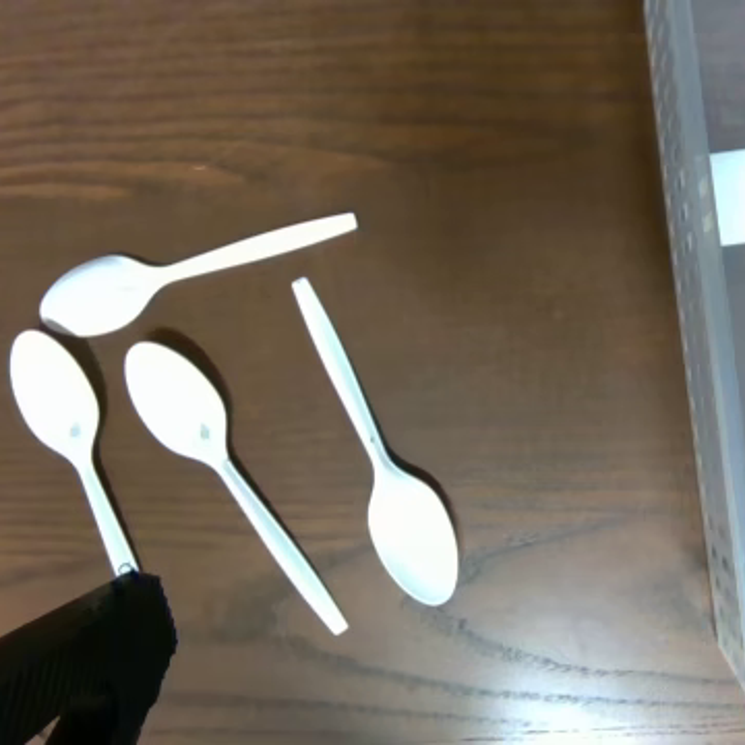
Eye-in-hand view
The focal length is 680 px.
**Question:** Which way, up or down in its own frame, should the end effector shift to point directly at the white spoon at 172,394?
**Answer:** down

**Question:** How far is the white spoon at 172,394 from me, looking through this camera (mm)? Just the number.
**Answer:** 324

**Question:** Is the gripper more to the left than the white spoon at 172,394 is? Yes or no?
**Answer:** No

